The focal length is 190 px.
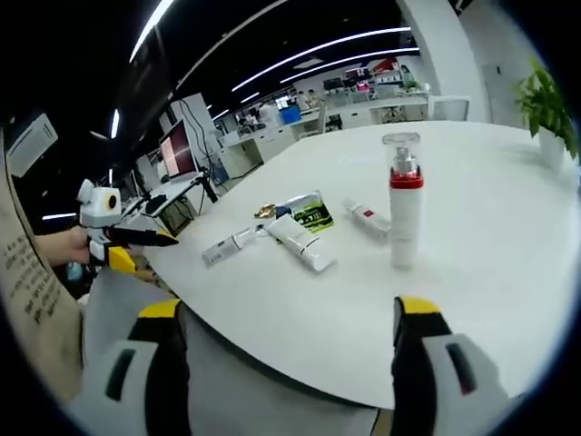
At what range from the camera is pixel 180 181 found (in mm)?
766

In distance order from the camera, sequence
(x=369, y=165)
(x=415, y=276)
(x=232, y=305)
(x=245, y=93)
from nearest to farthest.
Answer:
(x=415, y=276)
(x=232, y=305)
(x=369, y=165)
(x=245, y=93)

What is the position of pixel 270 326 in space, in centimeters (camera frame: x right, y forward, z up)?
(-2.5, 22.1, -14.4)

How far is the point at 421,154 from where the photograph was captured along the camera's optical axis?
0.459 meters

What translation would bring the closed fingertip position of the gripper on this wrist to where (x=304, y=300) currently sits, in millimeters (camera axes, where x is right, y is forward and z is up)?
(10, 113, -57)

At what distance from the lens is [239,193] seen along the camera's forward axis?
729mm

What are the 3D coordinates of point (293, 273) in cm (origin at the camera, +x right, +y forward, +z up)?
(0.7, 28.8, -8.9)

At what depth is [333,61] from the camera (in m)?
4.268

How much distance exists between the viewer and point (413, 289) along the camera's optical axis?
186 mm

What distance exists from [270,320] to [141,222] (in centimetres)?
190.2

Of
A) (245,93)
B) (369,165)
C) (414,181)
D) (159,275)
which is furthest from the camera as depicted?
(245,93)

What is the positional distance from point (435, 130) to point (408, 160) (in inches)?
30.84

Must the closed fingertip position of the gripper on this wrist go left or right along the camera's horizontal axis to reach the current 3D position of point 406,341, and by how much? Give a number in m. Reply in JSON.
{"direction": "right", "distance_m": 0.042}

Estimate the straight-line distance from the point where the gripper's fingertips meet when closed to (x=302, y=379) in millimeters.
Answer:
118

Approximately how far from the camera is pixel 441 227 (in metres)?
0.236

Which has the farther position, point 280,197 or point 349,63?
point 349,63

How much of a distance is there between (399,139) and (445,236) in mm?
183

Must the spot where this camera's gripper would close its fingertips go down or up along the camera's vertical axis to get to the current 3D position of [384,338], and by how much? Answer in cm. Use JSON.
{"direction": "down", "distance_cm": 7.4}

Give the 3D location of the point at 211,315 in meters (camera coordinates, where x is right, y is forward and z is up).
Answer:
(-0.126, 0.264, -0.162)

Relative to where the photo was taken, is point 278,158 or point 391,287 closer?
point 391,287

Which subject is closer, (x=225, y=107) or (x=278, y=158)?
(x=278, y=158)

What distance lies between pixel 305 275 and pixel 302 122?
8.794 feet

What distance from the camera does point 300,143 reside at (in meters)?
1.106

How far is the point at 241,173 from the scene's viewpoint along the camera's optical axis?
392.3 cm

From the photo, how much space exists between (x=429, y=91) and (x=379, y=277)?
5.280 metres

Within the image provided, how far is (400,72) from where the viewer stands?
3342 mm

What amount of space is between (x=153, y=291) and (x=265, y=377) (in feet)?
1.007
